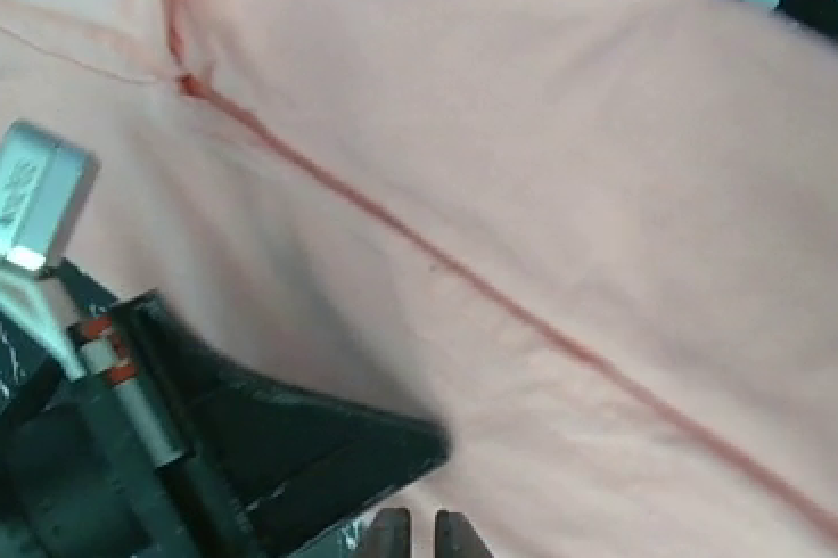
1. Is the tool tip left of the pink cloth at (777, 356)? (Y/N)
Y.
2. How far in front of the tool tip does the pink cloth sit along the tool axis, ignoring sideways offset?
104 millimeters.
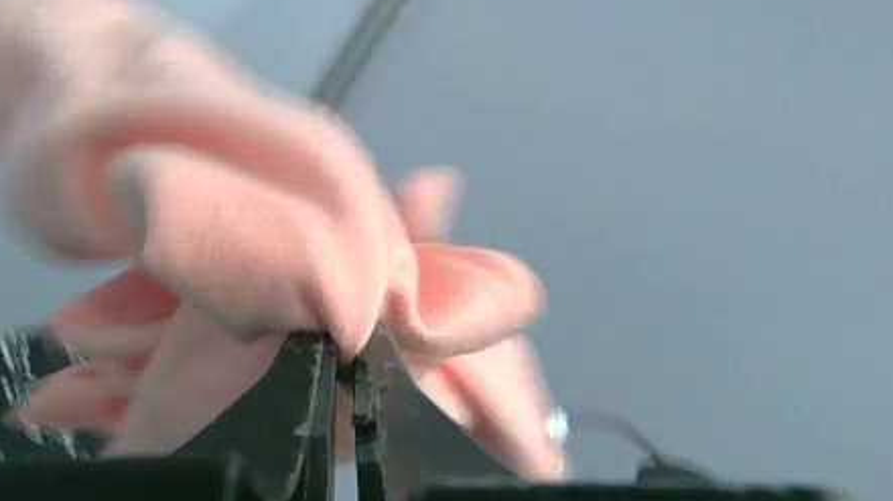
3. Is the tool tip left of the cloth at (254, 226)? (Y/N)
N.
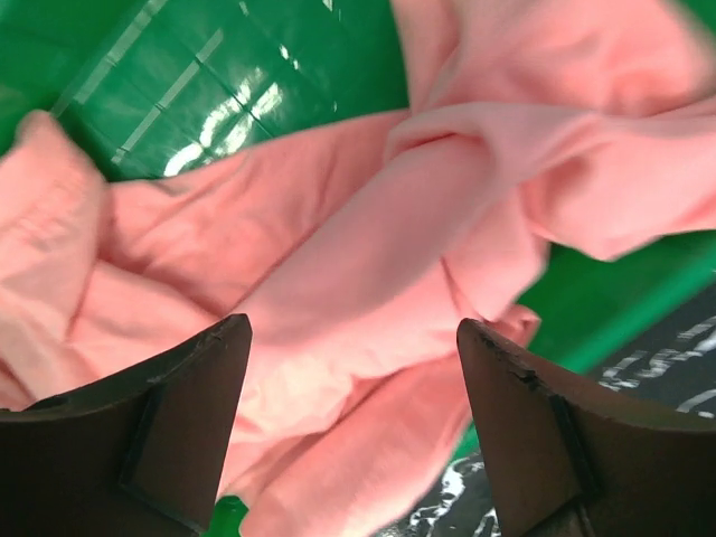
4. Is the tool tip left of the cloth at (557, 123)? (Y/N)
Y.
